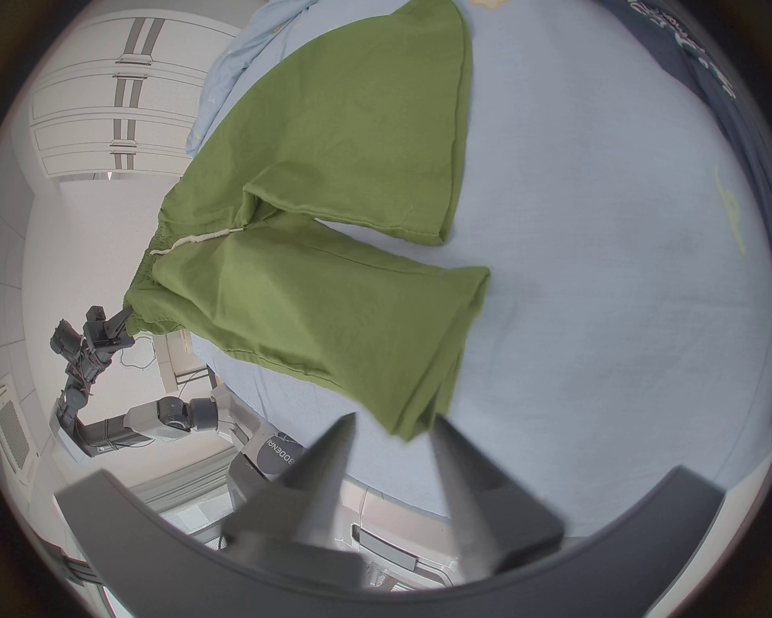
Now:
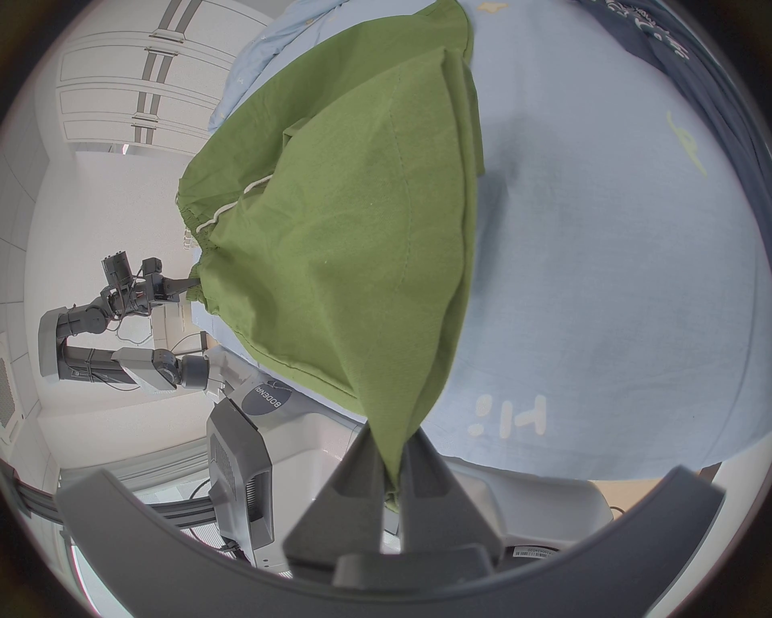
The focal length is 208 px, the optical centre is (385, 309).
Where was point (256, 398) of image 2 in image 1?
[269, 454]
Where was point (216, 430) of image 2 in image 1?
[236, 486]
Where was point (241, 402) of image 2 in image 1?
[256, 458]
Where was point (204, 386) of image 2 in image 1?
[215, 427]
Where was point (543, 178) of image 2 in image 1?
[570, 285]
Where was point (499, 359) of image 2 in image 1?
[498, 463]
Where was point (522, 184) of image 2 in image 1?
[543, 292]
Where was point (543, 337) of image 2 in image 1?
[542, 450]
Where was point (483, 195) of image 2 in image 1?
[494, 302]
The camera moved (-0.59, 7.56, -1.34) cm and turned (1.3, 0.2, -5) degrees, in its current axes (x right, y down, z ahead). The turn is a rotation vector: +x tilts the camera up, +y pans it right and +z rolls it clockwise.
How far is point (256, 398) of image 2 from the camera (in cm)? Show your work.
Match in image 1: (269, 454)
Lens distortion: too large to triangulate
Depth by eye ≈ 25.3 cm
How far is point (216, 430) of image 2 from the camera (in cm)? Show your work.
Match in image 1: (236, 486)
Lens distortion: too large to triangulate
Depth by eye ≈ 20.5 cm
